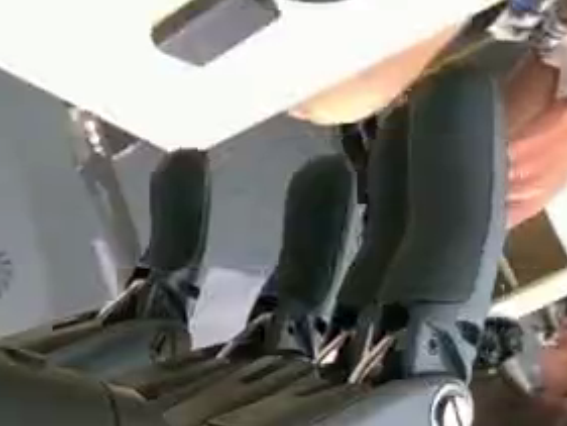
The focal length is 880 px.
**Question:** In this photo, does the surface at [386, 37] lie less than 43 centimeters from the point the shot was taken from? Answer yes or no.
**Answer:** no

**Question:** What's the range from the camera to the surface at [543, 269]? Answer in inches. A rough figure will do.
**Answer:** around 100 inches

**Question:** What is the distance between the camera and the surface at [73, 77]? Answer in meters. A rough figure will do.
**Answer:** around 0.57 meters

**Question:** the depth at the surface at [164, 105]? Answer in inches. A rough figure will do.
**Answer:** around 25 inches

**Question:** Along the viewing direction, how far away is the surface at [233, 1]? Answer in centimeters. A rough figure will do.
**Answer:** around 53 centimeters

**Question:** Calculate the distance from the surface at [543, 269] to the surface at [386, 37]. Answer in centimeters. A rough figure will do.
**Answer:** around 203 centimeters

